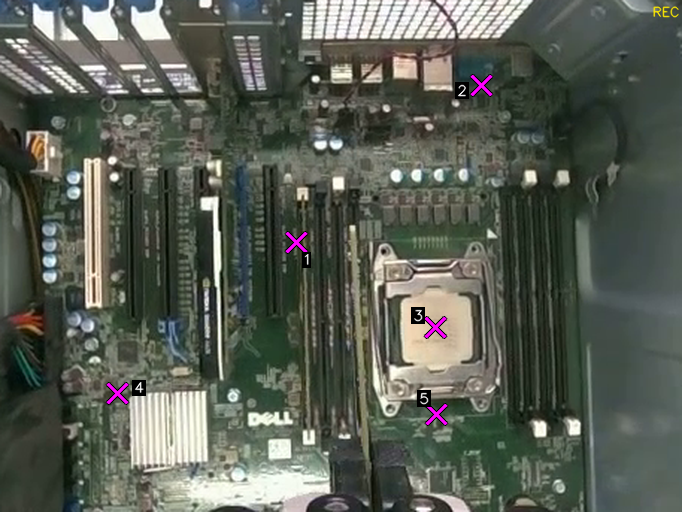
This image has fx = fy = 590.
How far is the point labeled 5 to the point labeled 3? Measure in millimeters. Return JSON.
{"answer_mm": 54}

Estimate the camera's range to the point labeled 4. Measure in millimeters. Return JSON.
{"answer_mm": 346}

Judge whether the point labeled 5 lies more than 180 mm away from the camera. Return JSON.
{"answer": true}

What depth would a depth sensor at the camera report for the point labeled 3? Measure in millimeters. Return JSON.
{"answer_mm": 355}

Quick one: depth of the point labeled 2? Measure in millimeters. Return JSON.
{"answer_mm": 367}

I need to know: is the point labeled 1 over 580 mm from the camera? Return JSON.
{"answer": false}

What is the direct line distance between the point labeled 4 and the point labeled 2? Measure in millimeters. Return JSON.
{"answer_mm": 289}

